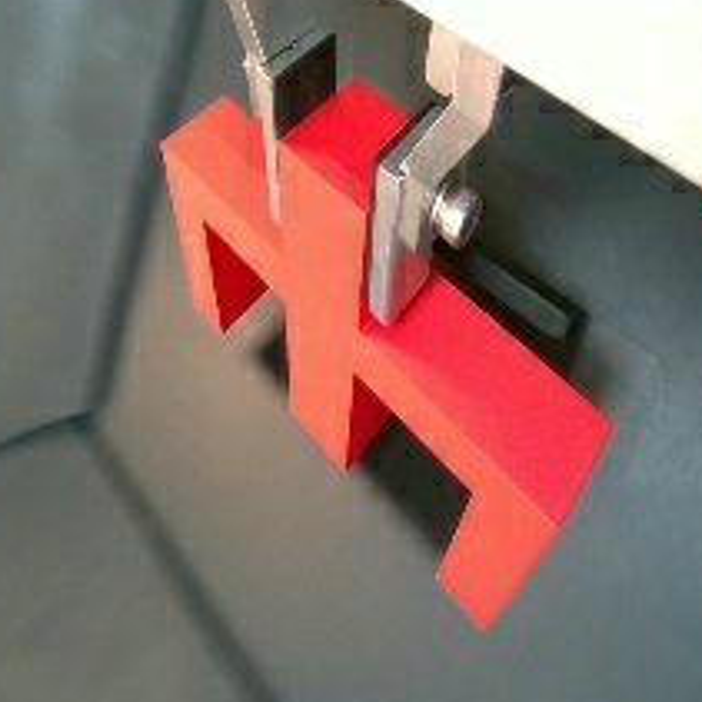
Input: What's the camera's distance to the spot at (x=71, y=573)?
A) 34.1 centimetres
B) 16.5 centimetres
Output: A)
Input: Given 21 centimetres, is the spot at (x=84, y=497) nearer the camera than that?
A) Yes
B) No
Output: B)
Input: Verify: the spot at (x=211, y=214) has smaller depth from the camera than the spot at (x=490, y=630).
A) Yes
B) No
Output: A)
Input: How far apart are the spot at (x=84, y=497) and the spot at (x=71, y=573) in real space, point to point?
A) 8.6 centimetres
B) 4.3 centimetres
Output: B)
Input: Work out how far the spot at (x=144, y=14) is from the camera's viewpoint.
A) 14.9 centimetres
B) 30.7 centimetres
C) 7.2 centimetres
D) 3.5 centimetres
Output: B)
Input: If you measured straight from the spot at (x=144, y=14) to the spot at (x=490, y=630) with a ruler, what would you get?
A) 31.8 centimetres
B) 57.9 centimetres
C) 17.5 centimetres
Output: A)
